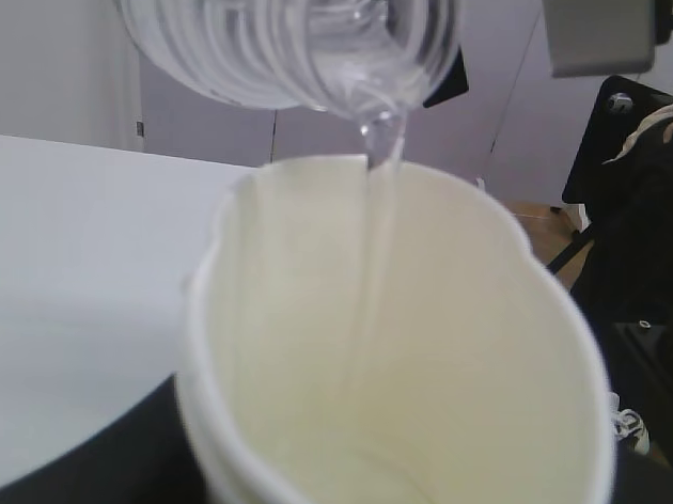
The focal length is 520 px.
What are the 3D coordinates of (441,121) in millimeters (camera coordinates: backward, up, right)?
(-1552, 389, 313)

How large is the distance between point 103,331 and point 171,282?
5.5 cm

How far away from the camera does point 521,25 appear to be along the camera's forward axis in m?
1.428

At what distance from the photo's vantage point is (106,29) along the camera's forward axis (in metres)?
1.108

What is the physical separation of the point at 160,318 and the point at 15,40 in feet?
2.414

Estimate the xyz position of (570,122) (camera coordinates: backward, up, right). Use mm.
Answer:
(-1630, 404, 728)

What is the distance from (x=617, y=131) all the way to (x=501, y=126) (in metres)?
0.472

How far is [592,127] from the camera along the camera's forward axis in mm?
1158

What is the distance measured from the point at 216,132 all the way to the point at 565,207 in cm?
121.1

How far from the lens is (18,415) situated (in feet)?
0.820

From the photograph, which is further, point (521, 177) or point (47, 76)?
point (521, 177)

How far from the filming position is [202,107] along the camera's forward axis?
1403mm

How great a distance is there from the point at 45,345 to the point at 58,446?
0.065 meters

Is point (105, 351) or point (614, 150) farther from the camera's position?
point (614, 150)

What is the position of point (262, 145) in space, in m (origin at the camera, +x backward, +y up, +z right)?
(-1.502, 0.306, -0.214)

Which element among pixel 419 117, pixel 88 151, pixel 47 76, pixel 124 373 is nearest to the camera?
pixel 124 373

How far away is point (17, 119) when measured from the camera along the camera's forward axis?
858 millimetres

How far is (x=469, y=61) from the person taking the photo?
4.788 feet

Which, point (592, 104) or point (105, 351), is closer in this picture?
point (105, 351)

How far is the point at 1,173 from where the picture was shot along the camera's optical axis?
0.406 metres

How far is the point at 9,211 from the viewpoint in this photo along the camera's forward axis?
369 millimetres

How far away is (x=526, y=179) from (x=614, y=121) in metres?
0.595

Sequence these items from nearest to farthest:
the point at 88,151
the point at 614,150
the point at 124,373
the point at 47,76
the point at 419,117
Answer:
1. the point at 124,373
2. the point at 88,151
3. the point at 47,76
4. the point at 614,150
5. the point at 419,117
